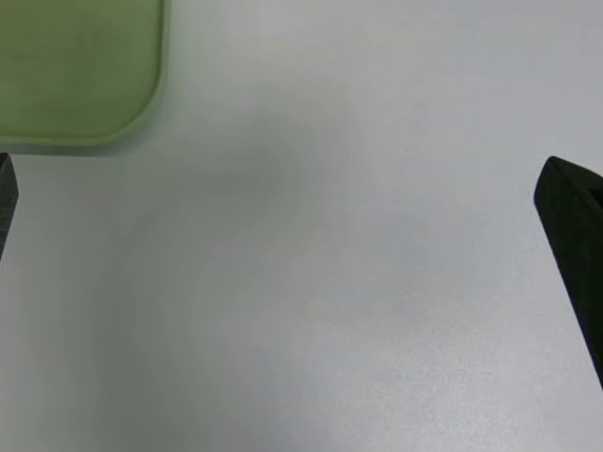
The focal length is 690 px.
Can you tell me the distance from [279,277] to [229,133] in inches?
2.61

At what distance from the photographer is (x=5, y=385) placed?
0.292 metres

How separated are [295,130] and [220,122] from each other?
3.3cm

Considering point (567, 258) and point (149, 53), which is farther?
point (149, 53)

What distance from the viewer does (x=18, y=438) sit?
0.291 meters

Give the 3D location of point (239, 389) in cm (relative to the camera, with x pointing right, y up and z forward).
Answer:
(-2.7, -7.0, 29.3)

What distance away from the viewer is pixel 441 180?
0.297m

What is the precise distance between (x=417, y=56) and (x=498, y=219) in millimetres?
77

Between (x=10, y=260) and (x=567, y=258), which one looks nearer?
(x=567, y=258)

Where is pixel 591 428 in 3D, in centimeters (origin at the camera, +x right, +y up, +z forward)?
(11.6, -8.2, 29.5)

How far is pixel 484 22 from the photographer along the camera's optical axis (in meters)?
0.299

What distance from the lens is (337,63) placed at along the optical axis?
0.298m

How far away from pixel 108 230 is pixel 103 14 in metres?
0.097

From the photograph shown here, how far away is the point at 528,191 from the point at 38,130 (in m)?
0.213

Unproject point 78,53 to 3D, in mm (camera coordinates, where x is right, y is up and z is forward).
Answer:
(-100, 78, 295)

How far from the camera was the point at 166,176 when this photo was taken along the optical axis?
0.295 metres

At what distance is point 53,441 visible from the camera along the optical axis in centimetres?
29.1

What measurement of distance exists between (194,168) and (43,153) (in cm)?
6.9

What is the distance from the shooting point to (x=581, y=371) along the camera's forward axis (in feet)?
0.969

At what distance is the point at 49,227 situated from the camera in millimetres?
294

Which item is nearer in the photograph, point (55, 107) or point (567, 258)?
point (567, 258)
